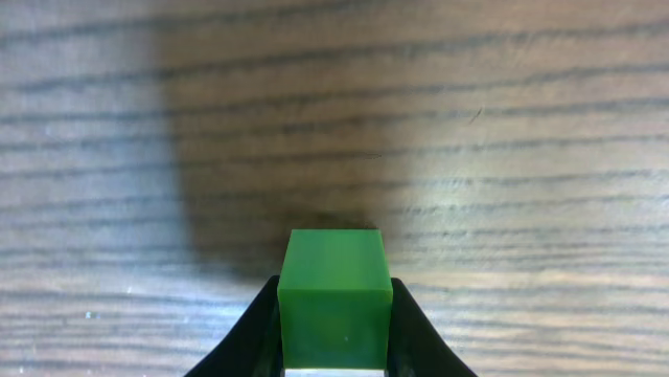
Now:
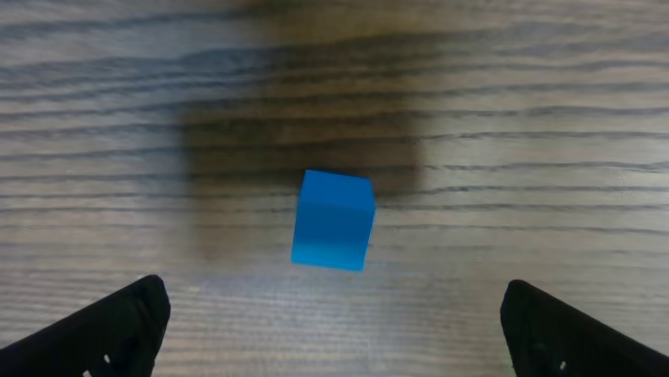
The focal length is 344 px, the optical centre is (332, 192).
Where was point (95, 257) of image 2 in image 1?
out of view
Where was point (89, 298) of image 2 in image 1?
out of view
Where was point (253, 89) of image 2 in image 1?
out of view
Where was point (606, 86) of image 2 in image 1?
out of view
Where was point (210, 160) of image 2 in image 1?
out of view
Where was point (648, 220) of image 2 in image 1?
out of view
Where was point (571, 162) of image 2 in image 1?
out of view
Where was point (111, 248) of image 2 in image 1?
out of view
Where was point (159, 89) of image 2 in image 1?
out of view
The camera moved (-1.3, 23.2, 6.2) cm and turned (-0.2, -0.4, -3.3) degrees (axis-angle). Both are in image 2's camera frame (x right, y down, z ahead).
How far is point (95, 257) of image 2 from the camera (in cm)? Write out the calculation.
Same point in image 1: out of view, so can't triangulate
Depth ≈ 14.8 cm
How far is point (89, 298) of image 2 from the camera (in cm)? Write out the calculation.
Same point in image 1: out of view, so can't triangulate
Depth ≈ 15.7 cm
